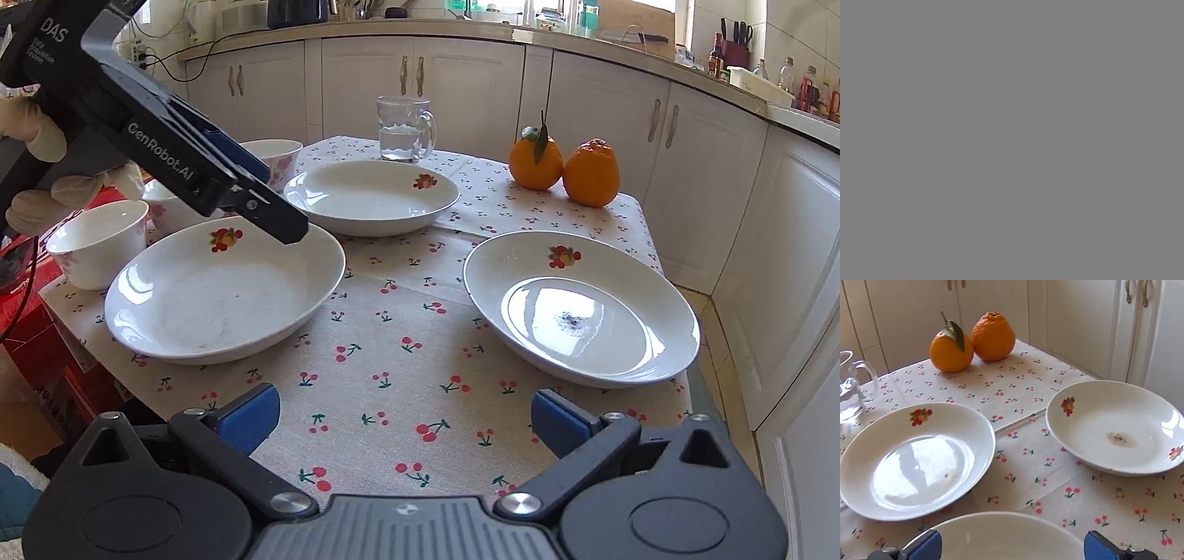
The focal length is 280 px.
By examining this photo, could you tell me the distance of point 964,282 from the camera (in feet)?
3.768

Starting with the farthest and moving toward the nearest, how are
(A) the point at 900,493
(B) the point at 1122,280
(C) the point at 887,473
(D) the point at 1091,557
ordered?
(B) the point at 1122,280 → (C) the point at 887,473 → (A) the point at 900,493 → (D) the point at 1091,557

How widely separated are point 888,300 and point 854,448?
0.929 m

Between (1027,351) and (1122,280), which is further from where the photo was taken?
(1122,280)

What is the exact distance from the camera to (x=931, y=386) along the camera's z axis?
465 mm

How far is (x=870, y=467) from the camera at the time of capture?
310mm

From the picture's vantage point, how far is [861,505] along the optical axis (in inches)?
9.52

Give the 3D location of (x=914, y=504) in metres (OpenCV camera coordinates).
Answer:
(-0.101, 0.085, 0.269)

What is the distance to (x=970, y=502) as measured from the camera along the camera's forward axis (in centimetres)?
27.0

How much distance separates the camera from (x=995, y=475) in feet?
0.973

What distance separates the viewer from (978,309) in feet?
4.138

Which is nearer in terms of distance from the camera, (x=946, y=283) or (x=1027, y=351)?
(x=1027, y=351)

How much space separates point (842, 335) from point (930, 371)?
72.9cm

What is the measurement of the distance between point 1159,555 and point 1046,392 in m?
0.286

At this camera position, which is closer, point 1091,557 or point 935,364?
point 1091,557

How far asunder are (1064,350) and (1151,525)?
1.181 m

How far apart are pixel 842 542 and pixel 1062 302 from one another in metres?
1.230

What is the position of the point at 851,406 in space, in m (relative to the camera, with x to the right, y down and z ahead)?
(-0.255, -0.031, 0.398)

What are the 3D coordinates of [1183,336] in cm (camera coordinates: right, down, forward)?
(55.4, -30.0, 77.2)

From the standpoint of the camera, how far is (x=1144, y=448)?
0.313 metres

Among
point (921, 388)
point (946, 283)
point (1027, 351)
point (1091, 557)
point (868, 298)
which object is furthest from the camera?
point (946, 283)

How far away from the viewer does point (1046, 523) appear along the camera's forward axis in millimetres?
208

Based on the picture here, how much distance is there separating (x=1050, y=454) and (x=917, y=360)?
105.9cm
